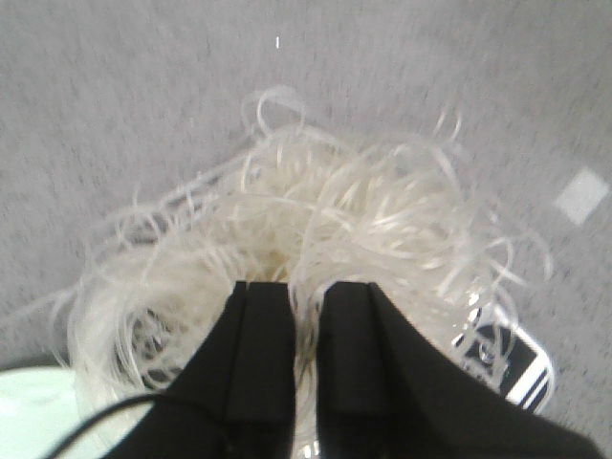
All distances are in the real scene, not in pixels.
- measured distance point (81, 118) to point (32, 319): 0.125 m.
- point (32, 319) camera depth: 0.247 m.
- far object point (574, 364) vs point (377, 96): Point (377, 96).
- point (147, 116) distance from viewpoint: 0.304 m.
